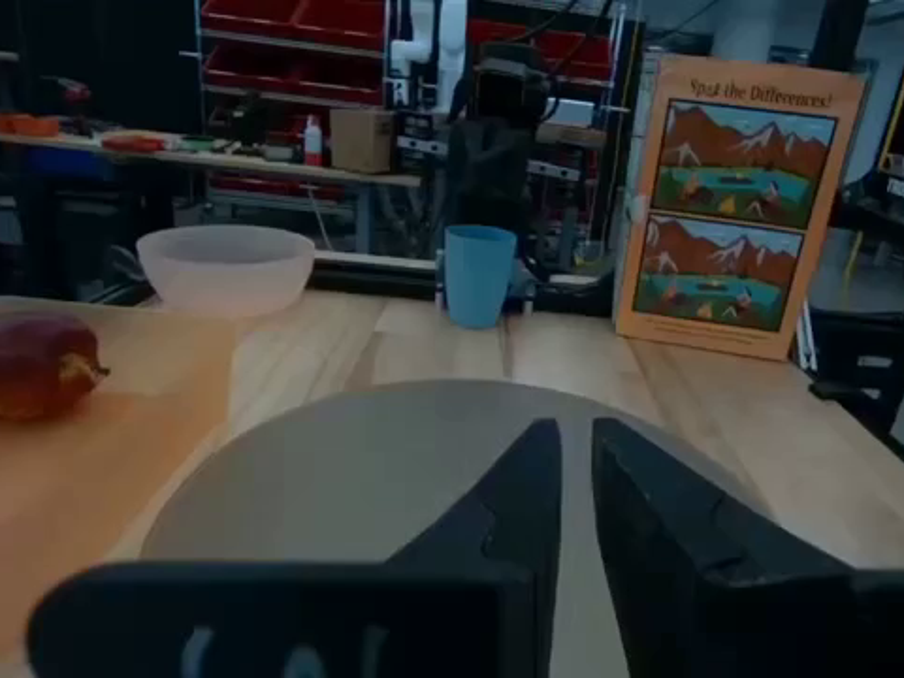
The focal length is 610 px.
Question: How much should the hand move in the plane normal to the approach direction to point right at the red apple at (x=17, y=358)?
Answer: The sideways and vertical offset from the gripper's axis to the red apple at (x=17, y=358) is 33.2 centimeters left and 8.1 centimeters down.

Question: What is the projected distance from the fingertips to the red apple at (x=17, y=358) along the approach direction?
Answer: Moving straight along its axis, the tool tip reaches the level of the red apple at (x=17, y=358) after 25.4 centimeters.

